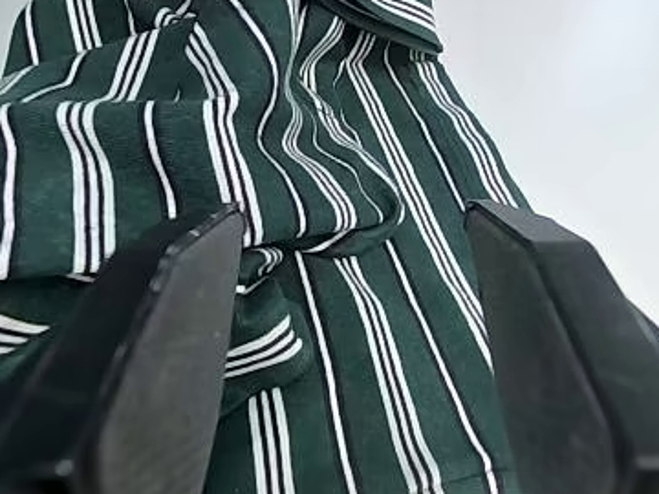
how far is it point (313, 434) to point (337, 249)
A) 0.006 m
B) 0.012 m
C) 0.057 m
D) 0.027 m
C) 0.057 m
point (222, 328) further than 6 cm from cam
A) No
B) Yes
B) Yes
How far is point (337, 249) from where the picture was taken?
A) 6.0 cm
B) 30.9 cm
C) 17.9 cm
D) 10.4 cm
C) 17.9 cm
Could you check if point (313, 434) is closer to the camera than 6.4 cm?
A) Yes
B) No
B) No
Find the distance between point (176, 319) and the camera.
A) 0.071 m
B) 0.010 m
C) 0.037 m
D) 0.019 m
A) 0.071 m
